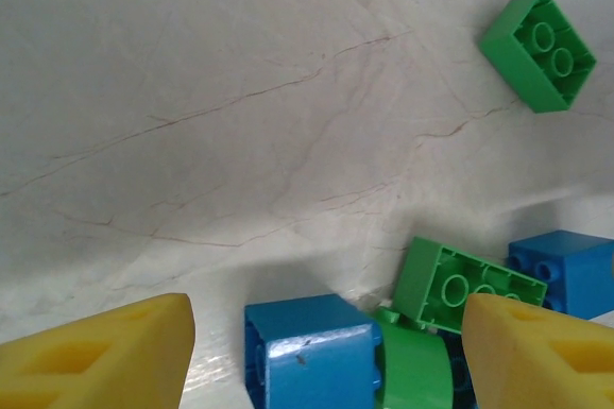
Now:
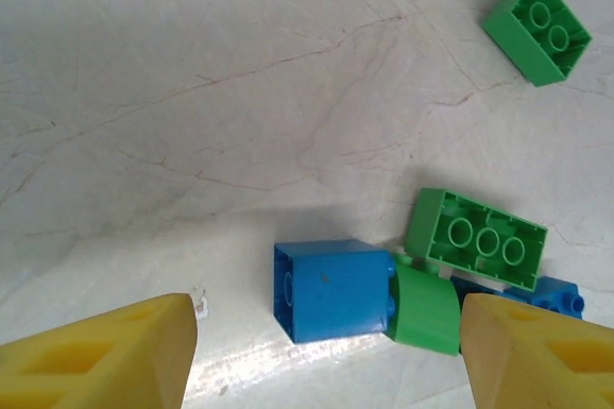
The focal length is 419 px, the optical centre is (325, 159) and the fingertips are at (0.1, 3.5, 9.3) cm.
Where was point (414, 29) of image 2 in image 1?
[404, 51]
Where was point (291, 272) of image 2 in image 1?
[264, 350]
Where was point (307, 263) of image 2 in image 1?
[282, 345]
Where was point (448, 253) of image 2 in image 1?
[441, 313]
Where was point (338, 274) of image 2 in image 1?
[317, 354]
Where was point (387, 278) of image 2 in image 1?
[372, 349]
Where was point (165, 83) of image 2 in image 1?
[110, 127]
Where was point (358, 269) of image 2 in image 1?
[339, 347]
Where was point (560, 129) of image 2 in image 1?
[557, 156]
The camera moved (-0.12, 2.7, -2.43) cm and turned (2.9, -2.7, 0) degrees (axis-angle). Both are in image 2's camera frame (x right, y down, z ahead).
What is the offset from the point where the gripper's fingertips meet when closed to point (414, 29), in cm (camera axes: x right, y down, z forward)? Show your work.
Same point in image 1: (404, 51)
Lens distortion: small
Corrected for the turn = (404, 51) rotated by (-2.9, 2.7, 0) degrees = (424, 72)
Disparity in y = 72 − 29 = 43 px
Pixels from centre = 72 − 159 = -87 px
Depth = (focal length × move down − pixels from centre × move ahead) / disparity = (419 × 2.7 − (-87) × (-2.43)) / 43 = (1131.3 − 211.41) / 43 = 919.89 / 43 = 21.4 cm
Right of the camera = (x − centre x) × depth / focal length = (414 − 325) × 21.4 / 419 = 4.5 cm
Down from the camera = (y − centre y) × depth / focal length = (29 − 159) × 21.4 / 419 = -6.6 cm
Offset = (right, down, depth) − fingertips = (4.5, -6.6, 21.4) − (0.1, 3.5, 9.3) = (4.4, -10.1, 12.1) cm
Between the fingers? no
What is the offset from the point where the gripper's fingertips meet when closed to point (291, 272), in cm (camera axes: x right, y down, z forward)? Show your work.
Same point in image 1: (264, 350)
Lens distortion: small
Corrected for the turn = (264, 350) rotated by (-2.9, 2.7, 0) degrees = (283, 375)
Disparity in y = 375 − 272 = 103 px
Pixels from centre = 375 − 159 = 216 px
Depth = (focal length × move down − pixels from centre × move ahead) / disparity = (419 × 2.7 − 216 × (-2.43)) / 103 = (1131.3 − (-524.88)) / 103 = 1656.18 / 103 = 16.1 cm
Right of the camera = (x − centre x) × depth / focal length = (291 − 325) × 16.1 / 419 = -1.3 cm
Down from the camera = (y − centre y) × depth / focal length = (272 − 159) × 16.1 / 419 = 4.3 cm
Offset = (right, down, depth) − fingertips = (-1.3, 4.3, 16.1) − (0.1, 3.5, 9.3) = (-1.4, 0.8, 6.8) cm
Between the fingers? no
